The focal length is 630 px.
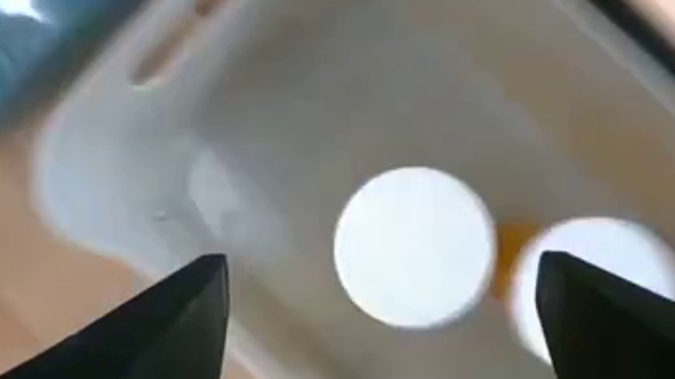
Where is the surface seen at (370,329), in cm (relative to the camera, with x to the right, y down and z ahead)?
(1.3, 5.4, 24.4)

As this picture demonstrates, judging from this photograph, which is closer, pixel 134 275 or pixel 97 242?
pixel 97 242

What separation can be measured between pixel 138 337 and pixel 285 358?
177 millimetres

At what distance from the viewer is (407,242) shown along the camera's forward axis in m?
0.177

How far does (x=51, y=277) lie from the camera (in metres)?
0.244

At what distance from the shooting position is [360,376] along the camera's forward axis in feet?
0.801

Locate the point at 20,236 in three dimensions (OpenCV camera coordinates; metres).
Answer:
(-0.124, 0.018, 0.244)

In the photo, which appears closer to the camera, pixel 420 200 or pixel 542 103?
pixel 420 200

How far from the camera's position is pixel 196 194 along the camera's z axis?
244 millimetres

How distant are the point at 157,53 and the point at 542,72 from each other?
136mm

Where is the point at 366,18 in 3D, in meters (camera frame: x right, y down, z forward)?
(0.011, -0.067, 0.243)

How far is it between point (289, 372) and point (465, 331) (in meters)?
0.070

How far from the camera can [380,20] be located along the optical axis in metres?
0.243

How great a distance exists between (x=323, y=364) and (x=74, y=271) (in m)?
0.104

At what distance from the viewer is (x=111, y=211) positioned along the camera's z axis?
0.615 ft

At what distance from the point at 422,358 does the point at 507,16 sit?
0.428ft

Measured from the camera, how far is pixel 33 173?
24.4 centimetres

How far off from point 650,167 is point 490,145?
0.058 m

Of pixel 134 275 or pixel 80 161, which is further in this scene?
pixel 134 275

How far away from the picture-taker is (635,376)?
78 millimetres

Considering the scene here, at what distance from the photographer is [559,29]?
7.49 inches
